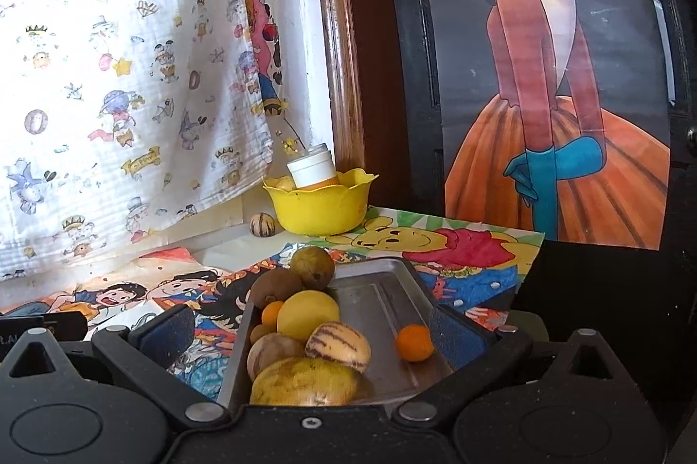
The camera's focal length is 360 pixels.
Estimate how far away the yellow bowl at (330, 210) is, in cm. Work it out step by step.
Physical span ≈ 16.9 cm
Opposite edges: (274, 210), (367, 199)
Span in pixels = √((367 - 274)² + (210 - 199)²) = 94 px
Distance = focal length × physical span / span in pixels = 360 × 16.9 / 94 = 64.7 cm
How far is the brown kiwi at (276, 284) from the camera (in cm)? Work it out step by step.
Physical span ≈ 6.0 cm
Opposite edges: (250, 302), (295, 273)
Span in pixels = √((295 - 250)² + (302 - 273)²) = 54 px
Distance = focal length × physical span / span in pixels = 360 × 6.0 / 54 = 40.0 cm
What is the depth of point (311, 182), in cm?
64.2
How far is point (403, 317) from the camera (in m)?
0.35
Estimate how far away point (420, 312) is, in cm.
35.2
